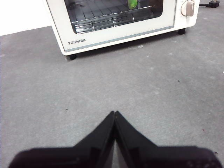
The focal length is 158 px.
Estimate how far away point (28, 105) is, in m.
0.307
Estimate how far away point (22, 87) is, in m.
0.355
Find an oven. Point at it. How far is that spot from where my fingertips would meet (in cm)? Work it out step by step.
Where the fingertips would meet: pixel (116, 122), depth ≈ 12.3 cm
Oven: pixel (115, 36), depth ≈ 40.0 cm
Forward = object depth - fingertip depth = 40.0 - 12.3 = 27.7 cm
Right of the fingertips ≈ 0.1 cm
Down from the fingertips ≈ -14.9 cm
Total distance = √(forward² + right² + down²) = √(27.7² + 0.1² + (-14.9)²) = 31.5 cm
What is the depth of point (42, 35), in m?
0.598
